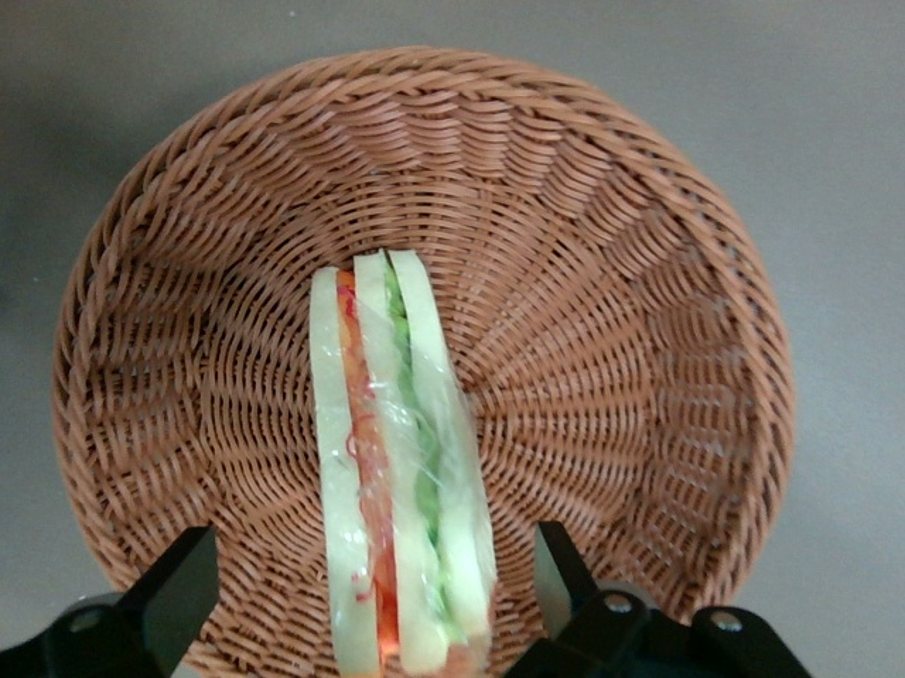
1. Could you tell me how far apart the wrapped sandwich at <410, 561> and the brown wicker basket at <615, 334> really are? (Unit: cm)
13.7cm
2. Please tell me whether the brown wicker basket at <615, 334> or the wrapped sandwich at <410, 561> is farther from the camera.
the brown wicker basket
